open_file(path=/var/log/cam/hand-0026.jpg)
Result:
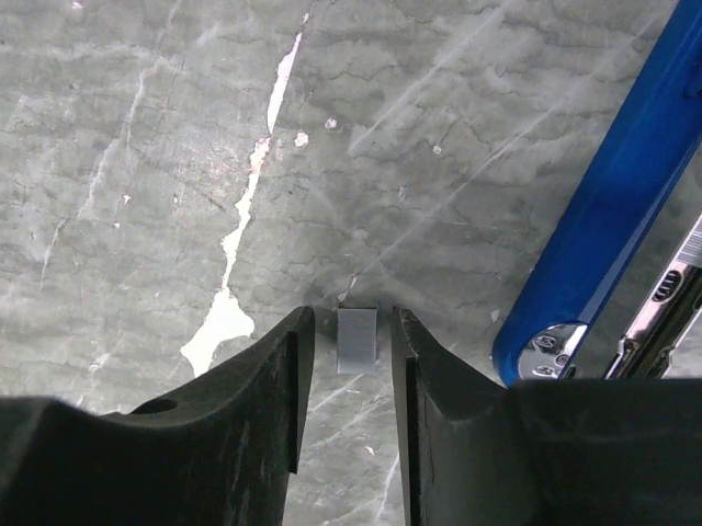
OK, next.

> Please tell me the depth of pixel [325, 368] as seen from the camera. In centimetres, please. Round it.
16
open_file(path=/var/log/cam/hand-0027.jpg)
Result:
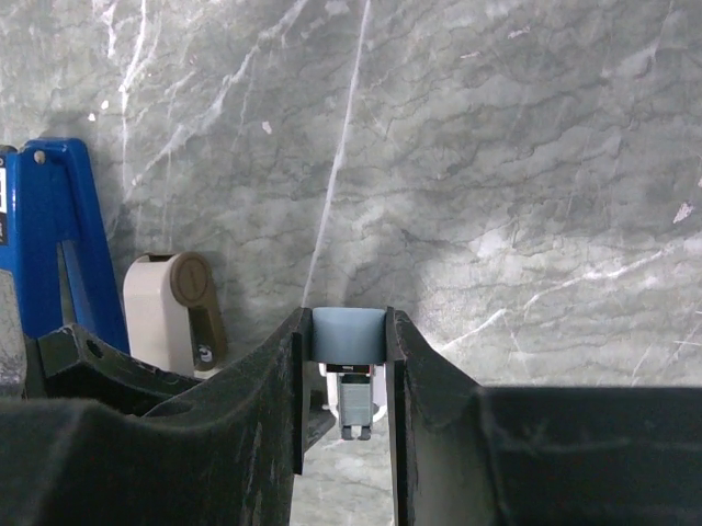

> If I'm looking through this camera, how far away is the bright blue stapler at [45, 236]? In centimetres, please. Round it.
22
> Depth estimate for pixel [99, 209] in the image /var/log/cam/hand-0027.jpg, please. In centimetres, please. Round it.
25
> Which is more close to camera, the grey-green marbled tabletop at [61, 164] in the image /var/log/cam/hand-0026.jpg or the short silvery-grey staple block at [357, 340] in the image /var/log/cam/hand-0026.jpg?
grey-green marbled tabletop
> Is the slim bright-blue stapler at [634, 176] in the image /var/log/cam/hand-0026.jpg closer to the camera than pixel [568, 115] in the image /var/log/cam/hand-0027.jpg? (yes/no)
Yes.
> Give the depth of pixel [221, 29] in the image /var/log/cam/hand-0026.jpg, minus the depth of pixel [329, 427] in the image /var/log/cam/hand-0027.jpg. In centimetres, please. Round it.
-11
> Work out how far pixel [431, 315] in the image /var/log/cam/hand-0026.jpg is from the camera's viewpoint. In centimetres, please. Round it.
15
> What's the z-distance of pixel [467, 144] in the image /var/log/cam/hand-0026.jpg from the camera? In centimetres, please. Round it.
13
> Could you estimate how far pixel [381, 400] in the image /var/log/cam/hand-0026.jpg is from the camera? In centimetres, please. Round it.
17
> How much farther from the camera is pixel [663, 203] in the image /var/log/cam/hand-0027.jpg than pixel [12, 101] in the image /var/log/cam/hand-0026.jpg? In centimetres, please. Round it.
4
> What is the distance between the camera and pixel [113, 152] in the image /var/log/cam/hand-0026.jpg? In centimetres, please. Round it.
13
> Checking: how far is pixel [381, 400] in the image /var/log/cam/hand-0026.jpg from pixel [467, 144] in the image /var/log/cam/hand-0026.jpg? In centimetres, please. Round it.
10
